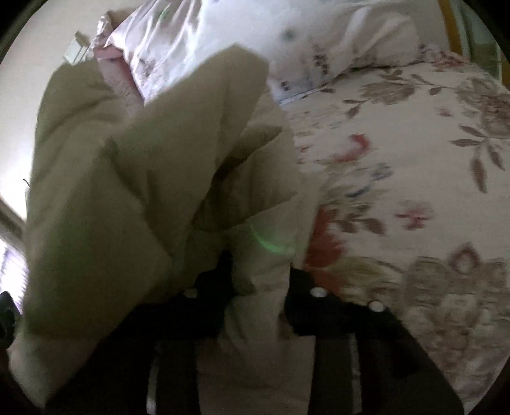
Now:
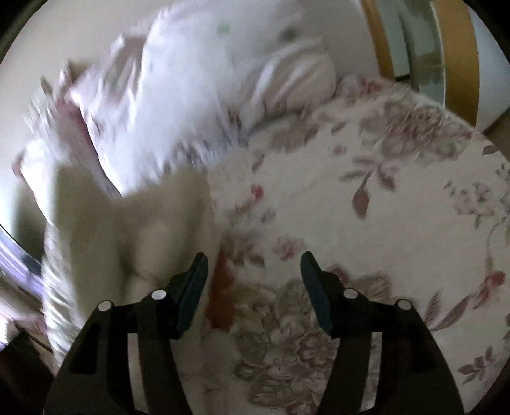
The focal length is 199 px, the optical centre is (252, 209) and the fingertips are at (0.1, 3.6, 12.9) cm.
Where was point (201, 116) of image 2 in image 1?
[281, 52]
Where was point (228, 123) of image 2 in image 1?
[313, 63]
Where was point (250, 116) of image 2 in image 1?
[338, 60]
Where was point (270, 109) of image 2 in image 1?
[359, 57]
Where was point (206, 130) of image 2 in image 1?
[285, 69]
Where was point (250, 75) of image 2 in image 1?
[341, 15]
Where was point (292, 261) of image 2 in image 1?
[421, 232]
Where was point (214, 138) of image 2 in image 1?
[294, 78]
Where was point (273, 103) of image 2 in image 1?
[364, 52]
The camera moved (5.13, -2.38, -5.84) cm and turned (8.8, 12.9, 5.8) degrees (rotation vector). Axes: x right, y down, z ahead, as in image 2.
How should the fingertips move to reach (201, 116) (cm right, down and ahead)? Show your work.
In image 1: (281, 52)
Lens distortion: too large to triangulate
Estimated depth ≈ 27.9 cm
Right of the camera ≈ -7.9 cm
Down from the camera ≈ -14.4 cm
Offset = (right, down, depth) - fingertips = (-7.9, -14.4, 27.9) - (0.1, 3.6, 12.9) = (-8.0, -18.0, 15.0) cm
Is that point where the fingertips would close? no
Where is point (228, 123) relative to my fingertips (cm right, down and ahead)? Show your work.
In image 1: (313, 63)
Lens distortion: too large to triangulate
Estimated depth ≈ 29.6 cm
Right of the camera ≈ -3.9 cm
Down from the camera ≈ -13.8 cm
Offset = (right, down, depth) - fingertips = (-3.9, -13.8, 29.6) - (0.1, 3.6, 12.9) = (-4.0, -17.4, 16.7) cm
Is that point where the fingertips would close? no
